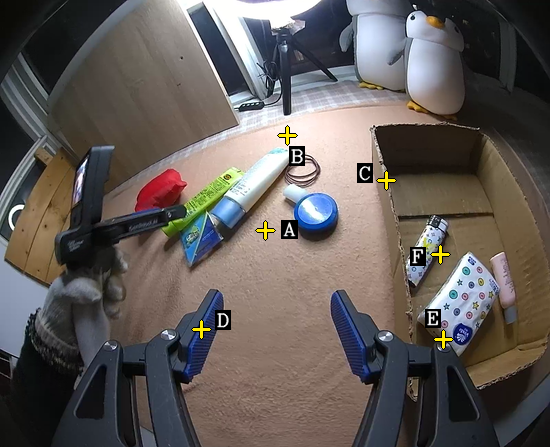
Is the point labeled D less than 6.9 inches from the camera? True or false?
true
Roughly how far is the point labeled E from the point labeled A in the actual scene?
8.9 inches
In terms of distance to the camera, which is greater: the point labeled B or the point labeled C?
the point labeled B
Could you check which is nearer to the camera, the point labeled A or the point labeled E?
the point labeled E
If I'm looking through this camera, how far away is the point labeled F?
6.7 inches
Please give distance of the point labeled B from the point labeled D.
13.5 inches
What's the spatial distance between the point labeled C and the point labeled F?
3.9 inches
